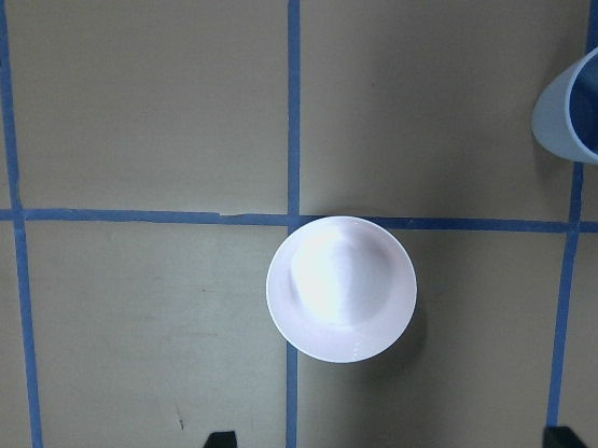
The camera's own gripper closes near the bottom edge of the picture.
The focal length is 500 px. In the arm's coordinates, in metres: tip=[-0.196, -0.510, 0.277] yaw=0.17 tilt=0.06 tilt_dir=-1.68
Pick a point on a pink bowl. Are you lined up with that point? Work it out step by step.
Pink bowl: at (342, 289)
Where the gripper would land: (367, 274)
Offset right in the picture ≈ -0.022 m
Offset up in the picture ≈ -0.014 m
Picture right, in the arm's axes = (cos(yaw), sin(yaw)) = (cos(0.17), sin(0.17)) = (0.986, 0.169)
Picture up, in the arm's axes = (-sin(yaw), cos(yaw)) = (-0.169, 0.986)
Move = offset right × picture right + offset up × picture up = -0.022 × (0.986, 0.169) + (-0.014) × (-0.169, 0.986) = (-0.019, -0.018) m
Goal = tip + move = (-0.196, -0.510) + (-0.019, -0.018) = (-0.215, -0.528) m
Distance to move = √((-0.019)² + (-0.018)²) = 0.026 m
Lined up (within 0.02 m)? 0.026 ≥ 0.02, so no
